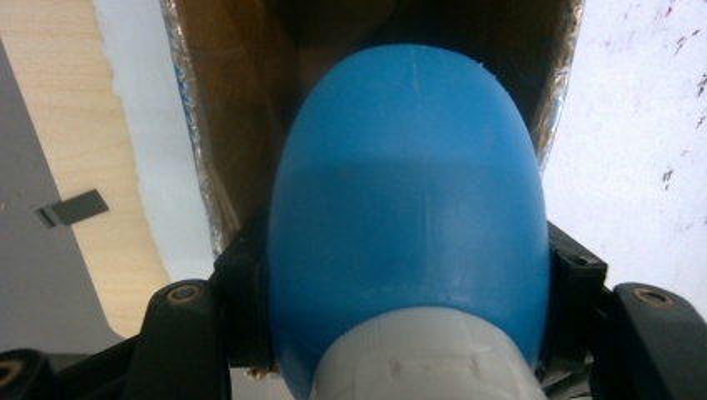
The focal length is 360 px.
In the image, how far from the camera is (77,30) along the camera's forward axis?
0.254 metres

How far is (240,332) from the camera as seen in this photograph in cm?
7.6

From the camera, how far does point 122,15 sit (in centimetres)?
24.4

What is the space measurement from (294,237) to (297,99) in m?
0.179

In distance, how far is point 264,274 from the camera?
77mm

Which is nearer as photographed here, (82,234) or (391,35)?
(391,35)

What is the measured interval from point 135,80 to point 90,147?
0.249 feet

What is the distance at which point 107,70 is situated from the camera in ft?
0.863

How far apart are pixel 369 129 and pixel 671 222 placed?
346mm

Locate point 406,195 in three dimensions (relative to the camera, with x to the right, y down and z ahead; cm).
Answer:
(1.0, -0.1, 6.8)

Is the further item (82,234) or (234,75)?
(82,234)

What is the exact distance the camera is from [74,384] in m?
0.061

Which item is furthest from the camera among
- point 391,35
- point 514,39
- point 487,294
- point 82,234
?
point 82,234

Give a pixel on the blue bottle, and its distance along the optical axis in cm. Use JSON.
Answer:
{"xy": [409, 175], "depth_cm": 6.9}

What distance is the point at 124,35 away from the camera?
9.67 inches

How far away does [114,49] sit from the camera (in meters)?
0.248

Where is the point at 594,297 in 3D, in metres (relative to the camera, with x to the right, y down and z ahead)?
(0.050, 0.020, 0.074)

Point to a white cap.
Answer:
(426, 364)

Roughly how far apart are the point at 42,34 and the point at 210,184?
25.7 cm
